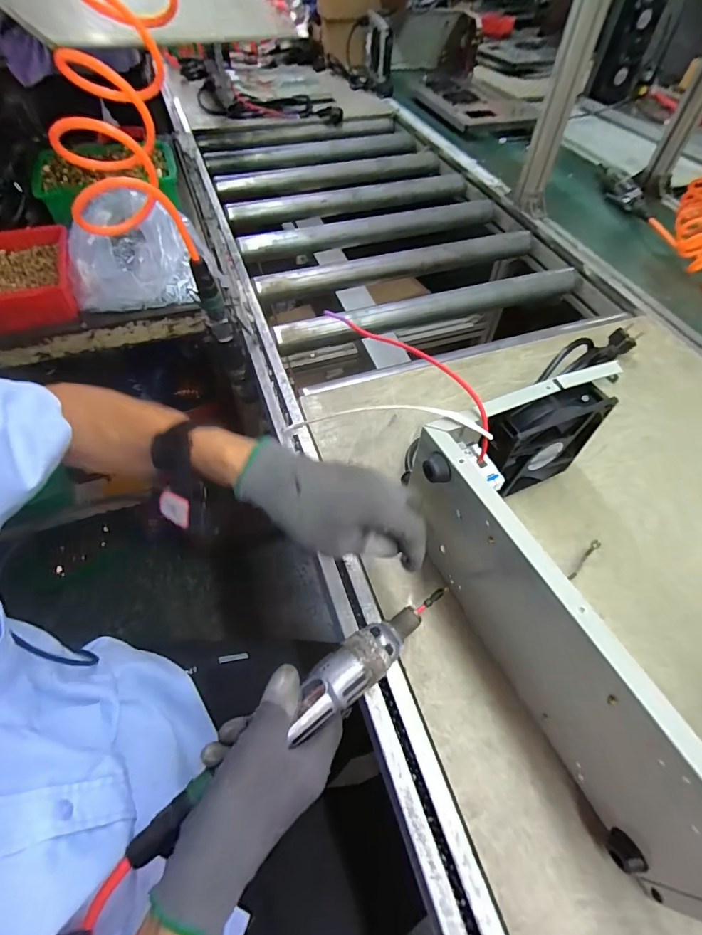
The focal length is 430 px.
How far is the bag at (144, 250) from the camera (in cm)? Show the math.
Endpoints: (68, 250), (187, 250)
True size ≈ 19.4 cm
Size in pixels = 187 - 68 = 119 px
Depth = focal length * true size / size in pixels = 430 * 19.4 / 119 = 70.1 cm
